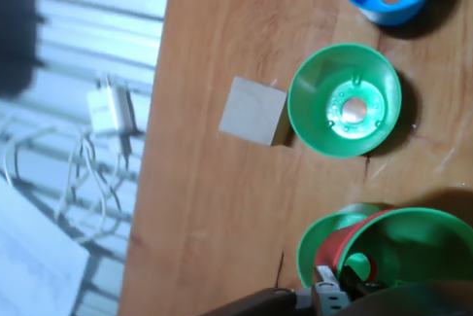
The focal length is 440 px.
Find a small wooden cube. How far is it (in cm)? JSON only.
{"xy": [253, 117], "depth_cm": 36.2}
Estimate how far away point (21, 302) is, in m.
0.522
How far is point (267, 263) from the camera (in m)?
0.427
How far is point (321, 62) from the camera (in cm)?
32.0
